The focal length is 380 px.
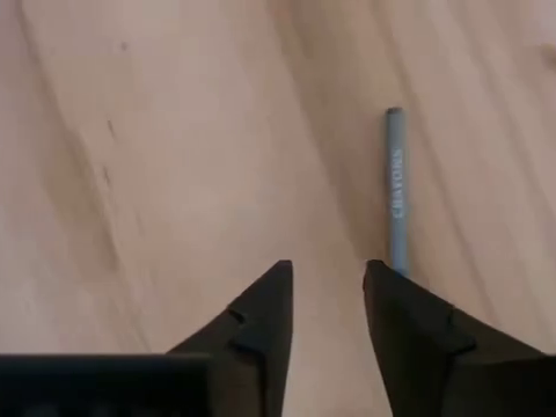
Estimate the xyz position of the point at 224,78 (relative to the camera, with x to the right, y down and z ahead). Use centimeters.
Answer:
(-2.6, -6.5, 18.8)

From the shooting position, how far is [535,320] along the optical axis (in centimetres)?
17.4

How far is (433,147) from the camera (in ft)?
0.587

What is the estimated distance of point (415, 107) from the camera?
18.0 cm

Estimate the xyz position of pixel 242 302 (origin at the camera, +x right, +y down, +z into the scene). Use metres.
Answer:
(-0.007, 0.019, 0.077)

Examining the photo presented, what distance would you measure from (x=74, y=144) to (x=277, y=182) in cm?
10.5

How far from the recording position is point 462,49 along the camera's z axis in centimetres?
17.8

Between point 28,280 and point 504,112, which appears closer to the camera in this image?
point 504,112

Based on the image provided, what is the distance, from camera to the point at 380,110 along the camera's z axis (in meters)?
0.181

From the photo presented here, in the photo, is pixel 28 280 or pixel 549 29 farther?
pixel 28 280

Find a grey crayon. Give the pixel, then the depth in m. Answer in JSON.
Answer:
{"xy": [395, 190], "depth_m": 0.180}

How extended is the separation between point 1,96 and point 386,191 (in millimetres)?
201

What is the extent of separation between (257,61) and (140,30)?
0.062m

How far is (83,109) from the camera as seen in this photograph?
0.639ft

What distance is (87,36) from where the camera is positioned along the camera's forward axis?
19.5 centimetres

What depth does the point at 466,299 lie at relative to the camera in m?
0.177

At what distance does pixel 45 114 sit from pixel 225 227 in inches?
4.29
